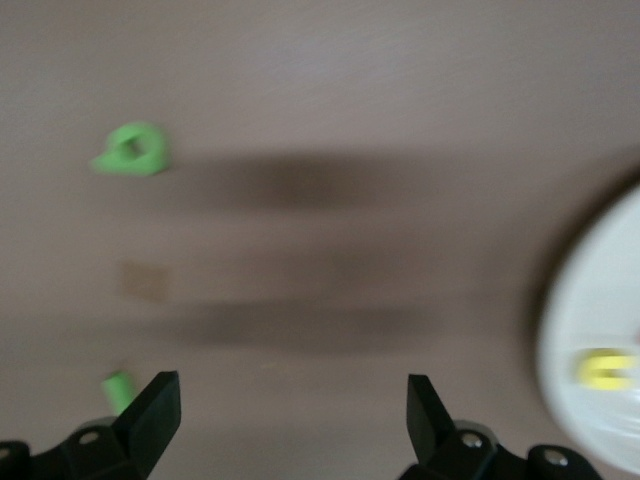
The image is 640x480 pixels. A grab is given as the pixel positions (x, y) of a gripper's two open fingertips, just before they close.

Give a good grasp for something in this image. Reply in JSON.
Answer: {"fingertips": [[129, 102], [132, 189]]}

